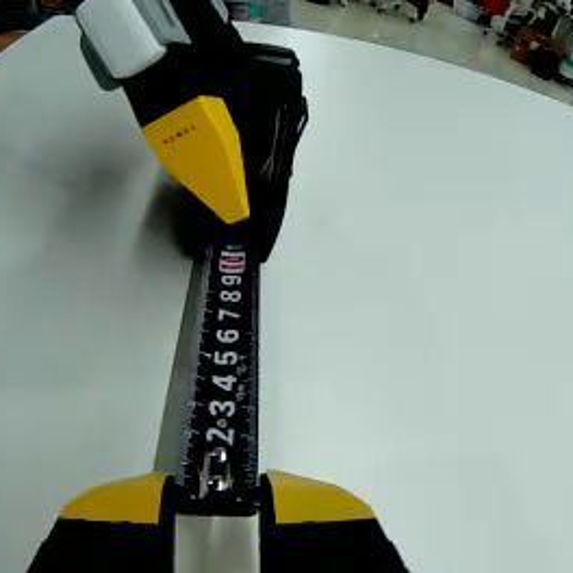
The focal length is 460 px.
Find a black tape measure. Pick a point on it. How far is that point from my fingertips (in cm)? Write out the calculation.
Where the fingertips would meet: at (241, 470), depth ≈ 12.5 cm
Black tape measure: at (218, 476), depth ≈ 11.7 cm
Forward = object depth - fingertip depth = 11.7 - 12.5 = -0.8 cm
Right of the fingertips ≈ -0.7 cm
Down from the fingertips ≈ -0.2 cm
Distance = √(forward² + right² + down²) = √((-0.8)² + (-0.7)² + (-0.2)²) = 1.1 cm
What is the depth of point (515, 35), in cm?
355.3
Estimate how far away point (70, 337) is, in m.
0.18
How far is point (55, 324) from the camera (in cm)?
18.1
